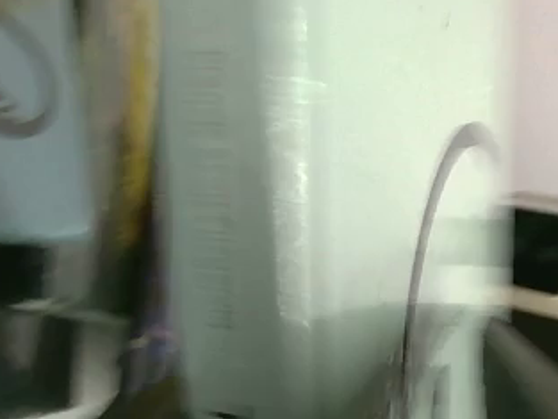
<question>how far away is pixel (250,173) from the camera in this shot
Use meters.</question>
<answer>Roughly 0.088 meters</answer>
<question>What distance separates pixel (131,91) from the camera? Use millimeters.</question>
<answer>Roughly 293 millimeters</answer>
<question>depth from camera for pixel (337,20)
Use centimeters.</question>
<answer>Roughly 9.6 centimeters</answer>
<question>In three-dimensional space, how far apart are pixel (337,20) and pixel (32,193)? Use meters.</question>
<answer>Roughly 0.139 meters</answer>
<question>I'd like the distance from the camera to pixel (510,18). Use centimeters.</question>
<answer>Roughly 74.0 centimeters</answer>
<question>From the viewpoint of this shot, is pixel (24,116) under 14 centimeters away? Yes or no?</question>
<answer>No</answer>
